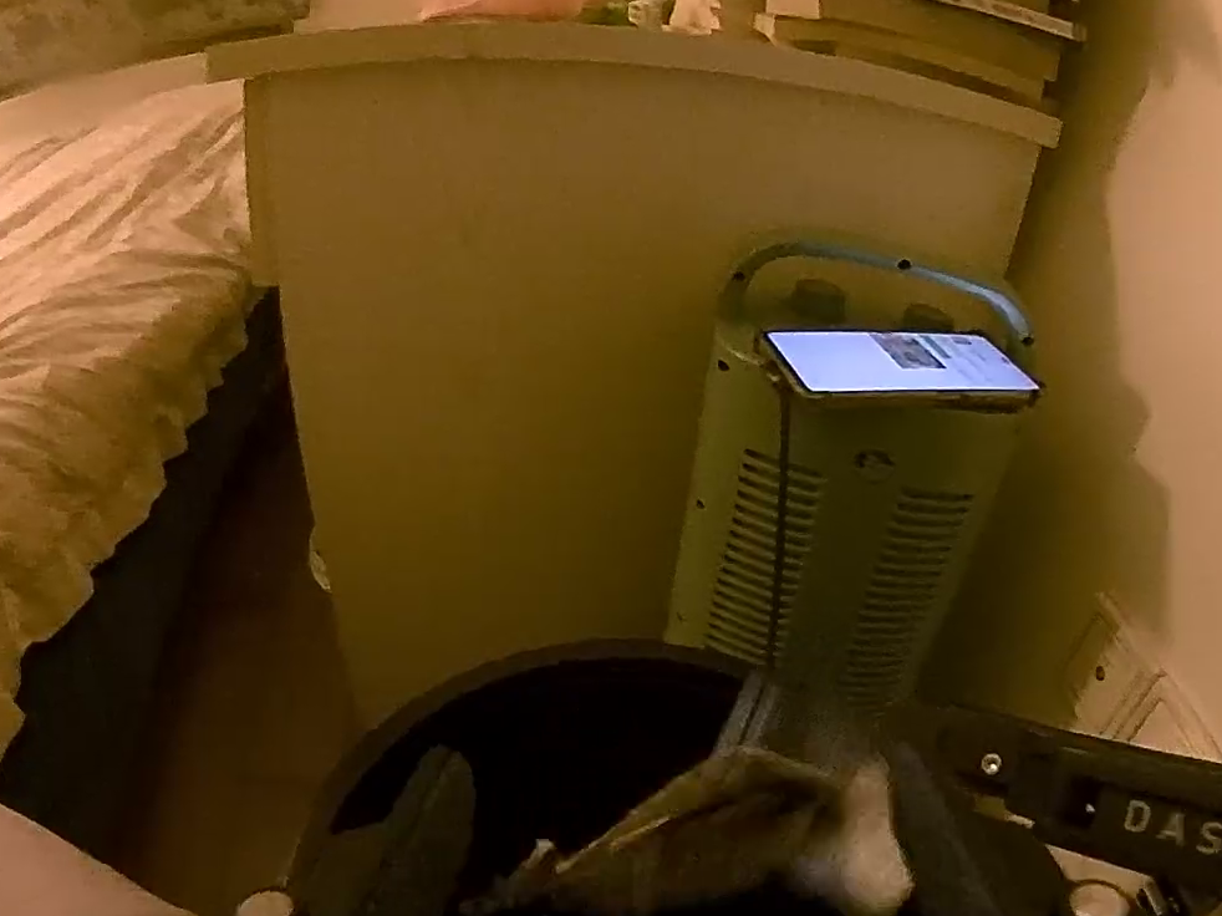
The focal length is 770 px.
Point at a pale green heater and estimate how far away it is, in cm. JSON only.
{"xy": [860, 421], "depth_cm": 42.2}
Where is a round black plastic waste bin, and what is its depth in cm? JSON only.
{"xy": [563, 736], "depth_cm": 36.7}
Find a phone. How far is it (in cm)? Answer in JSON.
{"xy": [895, 365], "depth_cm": 41.8}
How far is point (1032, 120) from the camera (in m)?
0.459
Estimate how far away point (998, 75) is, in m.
0.445
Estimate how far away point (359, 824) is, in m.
0.278
